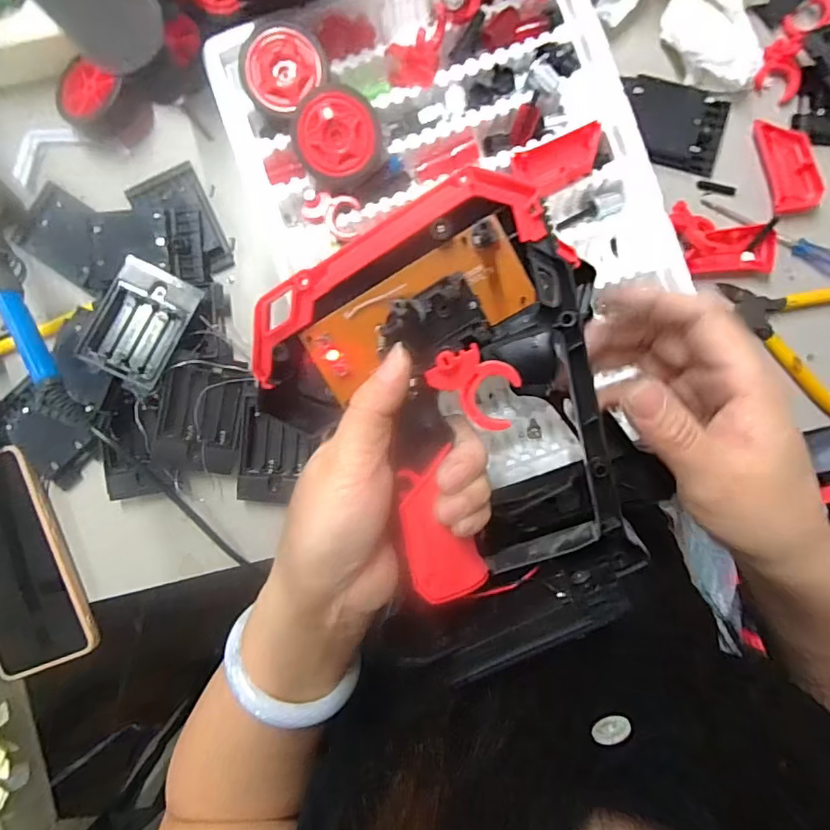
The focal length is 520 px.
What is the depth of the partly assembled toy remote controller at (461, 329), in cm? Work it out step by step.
Opposite edges: (389, 211), (588, 634)
Physical span ≈ 20.7 cm
Span in the image = √((588 - 389)² + (634 - 211)²) = 467 px
Depth = focal length × physical span / span in the image = 520 × 20.7 / 467 = 23.0 cm
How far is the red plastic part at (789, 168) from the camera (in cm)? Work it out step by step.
Opposite edges: (767, 121), (792, 216)
Physical span ≈ 6.9 cm
Span in the image = √((792 - 767)² + (216 - 121)²) = 98 px
Depth = focal length × physical span / span in the image = 520 × 6.9 / 98 = 36.6 cm
